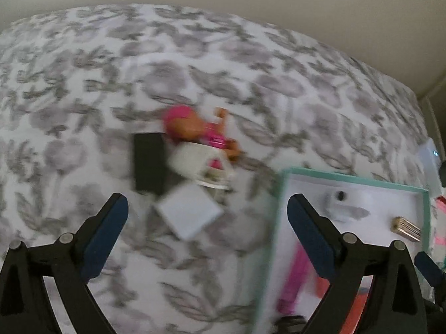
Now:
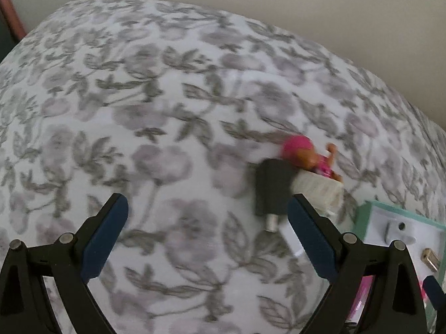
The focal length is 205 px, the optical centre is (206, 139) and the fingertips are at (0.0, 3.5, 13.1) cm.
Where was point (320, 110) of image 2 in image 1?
[219, 77]
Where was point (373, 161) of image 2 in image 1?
[296, 122]
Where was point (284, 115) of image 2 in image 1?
[174, 90]
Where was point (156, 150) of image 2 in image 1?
[60, 144]
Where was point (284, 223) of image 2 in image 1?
[162, 200]
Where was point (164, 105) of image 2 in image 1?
[66, 103]
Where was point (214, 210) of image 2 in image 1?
[104, 192]
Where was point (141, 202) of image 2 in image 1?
[50, 192]
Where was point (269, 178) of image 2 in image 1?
[138, 154]
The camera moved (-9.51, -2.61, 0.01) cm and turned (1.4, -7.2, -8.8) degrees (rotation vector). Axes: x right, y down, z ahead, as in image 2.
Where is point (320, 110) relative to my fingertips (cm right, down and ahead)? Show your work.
Match in image 1: (219, 77)
Lens distortion: too large to triangulate
Estimated depth ≈ 23.3 cm
Right of the camera ≈ 14.8 cm
Down from the camera ≈ -3.7 cm
Offset = (right, down, depth) - fingertips = (14.8, -3.7, 23.3) - (0.0, 3.5, 13.1) = (14.8, -7.2, 10.2) cm
Between the fingers? no
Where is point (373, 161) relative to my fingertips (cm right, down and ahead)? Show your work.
Match in image 1: (296, 122)
Lens distortion: too large to triangulate
Estimated depth ≈ 21.4 cm
Right of the camera ≈ 23.2 cm
Down from the camera ≈ 3.1 cm
Offset = (right, down, depth) - fingertips = (23.2, 3.1, 21.4) - (0.0, 3.5, 13.1) = (23.2, -0.4, 8.3) cm
Between the fingers? no
